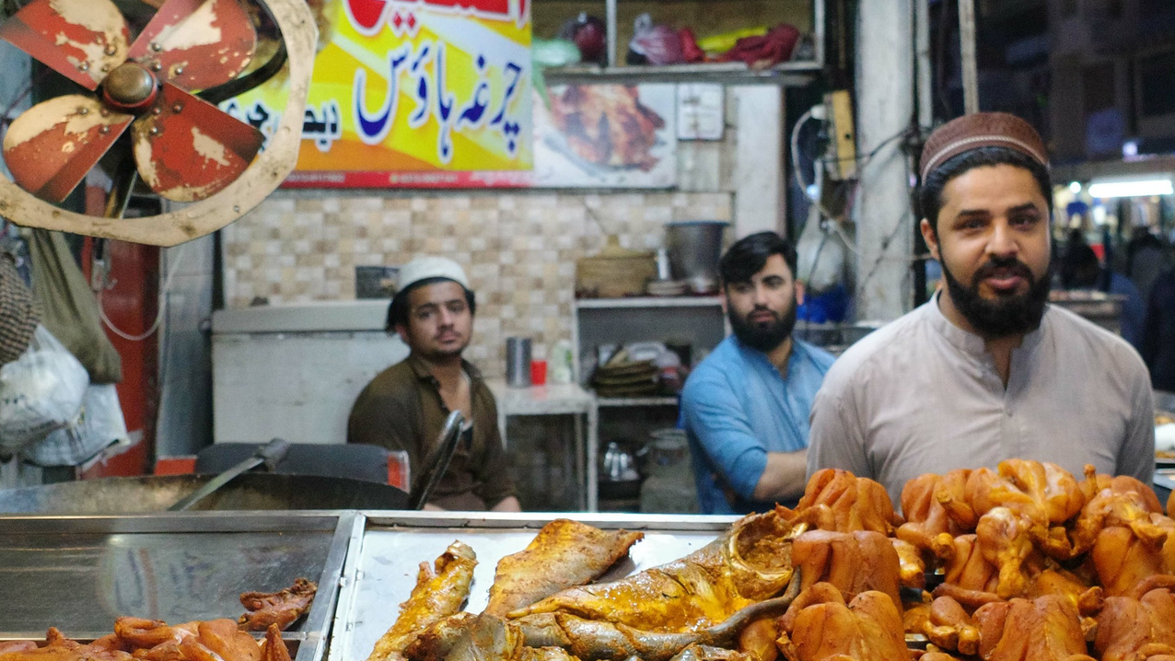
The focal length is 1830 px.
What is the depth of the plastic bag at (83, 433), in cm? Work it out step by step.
Endpoints: (22, 455), (124, 415)
Actual size ≈ 20.5 cm
Size in the image = √((124 - 22)² + (455 - 415)²) = 110 px
Distance from the camera = focal length × actual size / size in the image = 1830 × 20.5 / 110 = 341.0 cm
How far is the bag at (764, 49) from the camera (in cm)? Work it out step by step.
Endpoints: (721, 59), (800, 31)
Actual size ≈ 23.0 cm
Size in the image = √((800 - 721)² + (59 - 31)²) = 84 px
Distance from the camera = focal length × actual size / size in the image = 1830 × 23.0 / 84 = 501.1 cm
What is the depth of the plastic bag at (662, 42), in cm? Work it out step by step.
Endpoints: (629, 40), (704, 57)
Actual size ≈ 21.2 cm
Size in the image = √((704 - 629)² + (57 - 40)²) = 77 px
Distance from the camera = focal length × actual size / size in the image = 1830 × 21.2 / 77 = 503.8 cm
